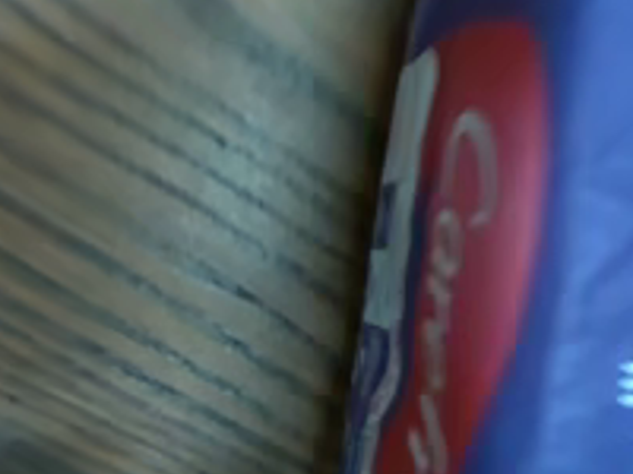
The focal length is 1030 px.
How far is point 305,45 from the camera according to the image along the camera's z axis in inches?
5.78

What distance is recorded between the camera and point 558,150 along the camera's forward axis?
9.8cm

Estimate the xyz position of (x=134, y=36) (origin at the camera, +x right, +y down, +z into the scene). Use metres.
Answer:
(-0.023, -0.027, 0.142)

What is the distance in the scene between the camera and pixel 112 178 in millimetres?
142

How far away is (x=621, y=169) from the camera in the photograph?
0.098 m

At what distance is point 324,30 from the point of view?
0.147 m

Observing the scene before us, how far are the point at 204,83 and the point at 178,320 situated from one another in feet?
0.106

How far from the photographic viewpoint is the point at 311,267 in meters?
0.148

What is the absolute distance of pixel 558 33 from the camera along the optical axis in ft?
0.326

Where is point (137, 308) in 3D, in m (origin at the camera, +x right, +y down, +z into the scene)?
(-0.023, 0.009, 0.143)

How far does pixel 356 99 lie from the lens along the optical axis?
0.488ft

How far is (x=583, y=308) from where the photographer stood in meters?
0.097

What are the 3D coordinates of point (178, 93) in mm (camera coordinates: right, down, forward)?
(-18, -19, 143)
